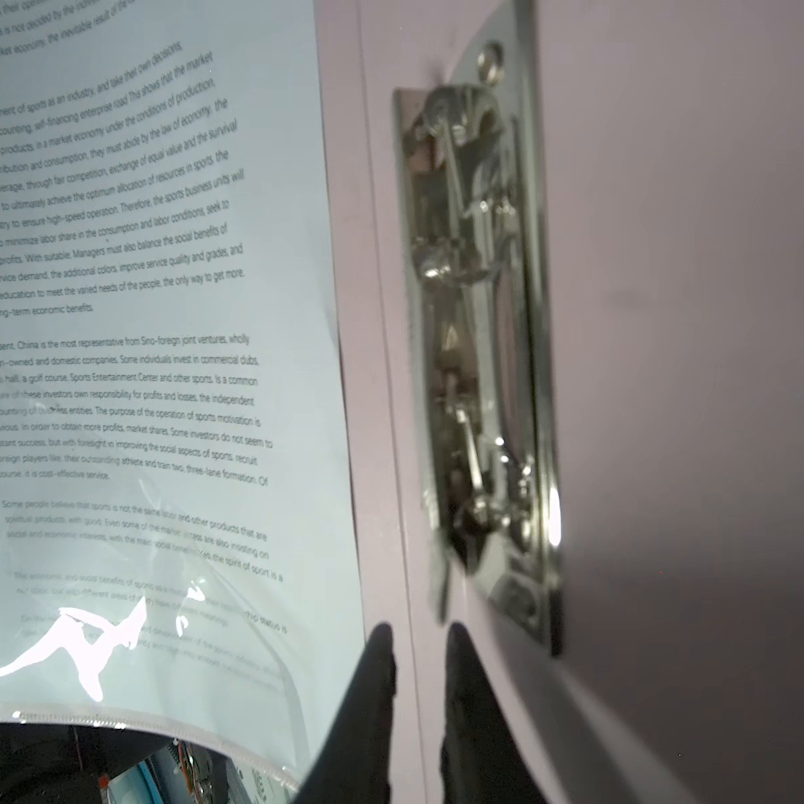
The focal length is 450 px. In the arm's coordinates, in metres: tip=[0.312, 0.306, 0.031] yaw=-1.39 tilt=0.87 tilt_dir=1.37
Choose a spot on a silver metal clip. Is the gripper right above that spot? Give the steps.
Silver metal clip: pixel (467, 124)
Going straight down, the gripper lands at: (476, 606)
Gap right in the image ≈ 0.002 m
Gap up in the image ≈ 0.096 m
Image right, in the arm's axes = (cos(yaw), sin(yaw)) = (cos(-1.39), sin(-1.39)) = (0.180, -0.984)
Image up, in the arm's axes = (-sin(yaw), cos(yaw)) = (0.984, 0.180)
Move = gap right × image right + gap up × image up = 0.002 × (0.180, -0.984) + 0.096 × (0.984, 0.180) = (0.095, 0.015) m
Goal = tip + move = (0.312, 0.306) + (0.095, 0.015) = (0.407, 0.321) m
Length of the move = √(0.095² + 0.015²) = 0.096 m
Lined up (within 0.02 m)? 0.096 ≥ 0.02, so no
